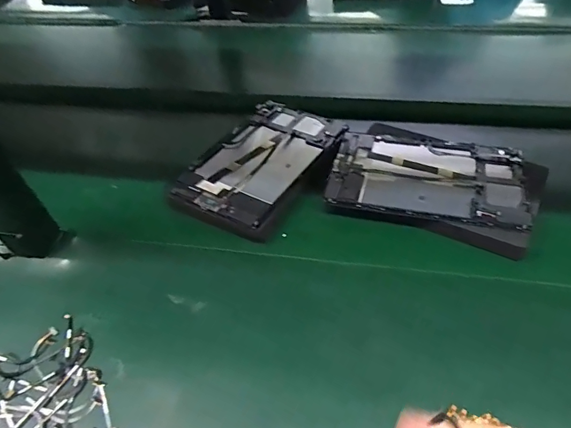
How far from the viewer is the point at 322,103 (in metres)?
0.698

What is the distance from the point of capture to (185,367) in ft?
1.645

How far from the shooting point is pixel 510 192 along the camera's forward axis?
1.572 feet

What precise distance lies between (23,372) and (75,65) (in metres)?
0.942

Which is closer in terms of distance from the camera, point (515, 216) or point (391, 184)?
point (515, 216)

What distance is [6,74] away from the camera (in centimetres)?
99.8

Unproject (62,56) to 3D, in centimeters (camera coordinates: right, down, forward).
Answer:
(-55.3, -39.4, 107.1)

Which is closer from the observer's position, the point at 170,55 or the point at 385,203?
the point at 385,203

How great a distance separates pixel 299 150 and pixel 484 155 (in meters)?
0.250

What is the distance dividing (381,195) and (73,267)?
379 millimetres

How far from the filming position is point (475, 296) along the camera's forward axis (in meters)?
0.475

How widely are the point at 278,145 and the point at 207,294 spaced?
22.9 cm

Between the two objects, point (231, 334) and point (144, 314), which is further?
point (231, 334)

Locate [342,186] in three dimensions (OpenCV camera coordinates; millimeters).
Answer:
(73, -35, 512)

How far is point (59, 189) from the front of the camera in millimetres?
623

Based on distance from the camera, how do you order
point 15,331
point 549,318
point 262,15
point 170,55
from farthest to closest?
point 170,55
point 262,15
point 15,331
point 549,318

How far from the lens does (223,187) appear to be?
53.1 cm

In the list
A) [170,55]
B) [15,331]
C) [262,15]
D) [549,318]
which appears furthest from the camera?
[170,55]

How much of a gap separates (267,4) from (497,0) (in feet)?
1.960

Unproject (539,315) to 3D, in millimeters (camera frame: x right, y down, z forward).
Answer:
(290, 116, 446)

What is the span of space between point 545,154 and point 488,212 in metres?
0.255

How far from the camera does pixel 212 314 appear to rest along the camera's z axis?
52.8cm

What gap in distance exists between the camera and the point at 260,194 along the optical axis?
1.698 feet
